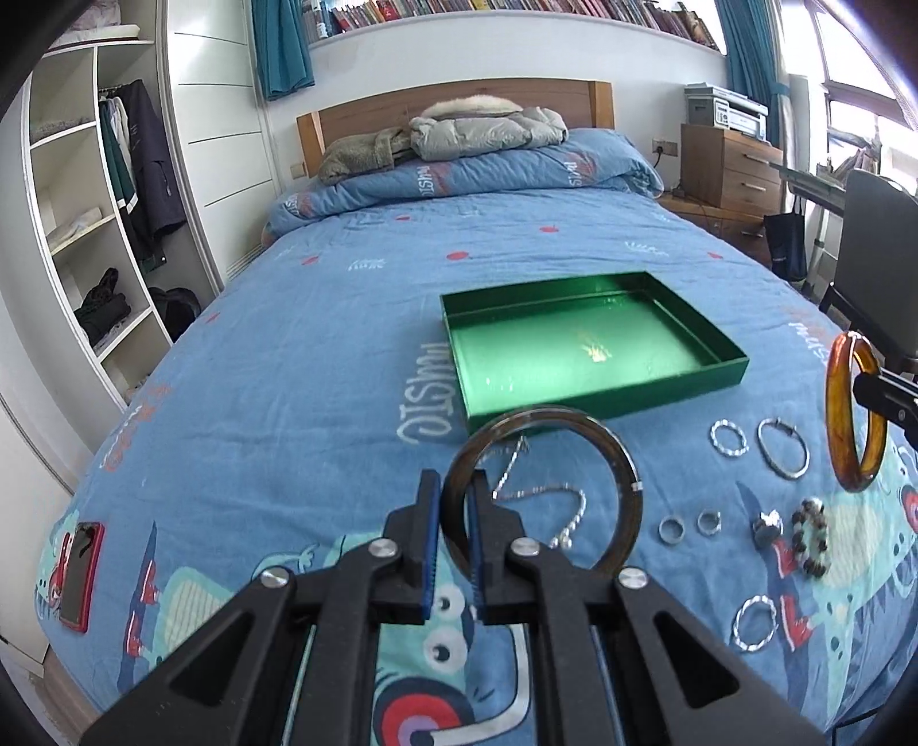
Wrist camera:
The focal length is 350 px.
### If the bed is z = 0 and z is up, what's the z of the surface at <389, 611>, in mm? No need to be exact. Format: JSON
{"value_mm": 146}

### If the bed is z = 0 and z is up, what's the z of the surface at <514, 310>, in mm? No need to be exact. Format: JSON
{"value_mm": 0}

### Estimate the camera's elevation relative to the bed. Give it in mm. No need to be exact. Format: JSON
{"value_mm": 225}

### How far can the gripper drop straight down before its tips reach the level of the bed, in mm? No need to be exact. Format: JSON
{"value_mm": 114}

